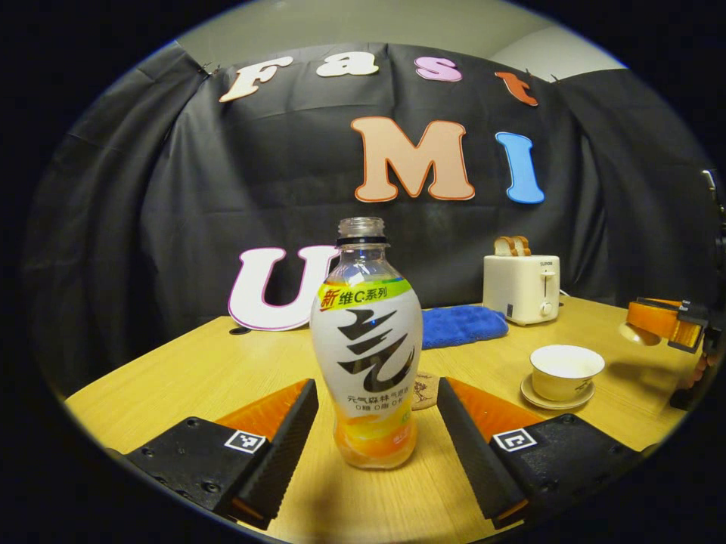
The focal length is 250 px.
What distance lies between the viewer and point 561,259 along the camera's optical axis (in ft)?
2.121

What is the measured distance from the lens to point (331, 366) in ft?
0.400

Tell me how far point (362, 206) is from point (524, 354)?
615 millimetres

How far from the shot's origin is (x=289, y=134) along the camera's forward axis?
0.639 meters

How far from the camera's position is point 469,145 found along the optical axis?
66.6 cm

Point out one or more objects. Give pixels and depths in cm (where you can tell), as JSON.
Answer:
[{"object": "clear water bottle", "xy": [367, 355]}, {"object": "white teacup", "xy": [565, 370]}, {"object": "round brown coaster", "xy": [426, 391], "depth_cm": 24.2}]

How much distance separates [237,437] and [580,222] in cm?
103.4

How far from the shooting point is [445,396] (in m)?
0.121

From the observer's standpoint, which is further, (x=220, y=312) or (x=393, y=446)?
(x=220, y=312)

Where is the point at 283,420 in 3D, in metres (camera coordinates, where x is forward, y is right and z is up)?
(0.087, -0.038, -0.077)

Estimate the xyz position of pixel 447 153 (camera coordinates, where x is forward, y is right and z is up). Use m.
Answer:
(0.670, 0.266, 0.442)

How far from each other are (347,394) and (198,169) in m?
0.867

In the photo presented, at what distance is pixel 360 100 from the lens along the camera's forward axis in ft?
2.059

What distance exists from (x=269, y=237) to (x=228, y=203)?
0.193 metres

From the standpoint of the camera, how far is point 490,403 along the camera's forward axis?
95 mm

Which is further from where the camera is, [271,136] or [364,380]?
[271,136]

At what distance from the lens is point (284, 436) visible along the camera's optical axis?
0.247ft
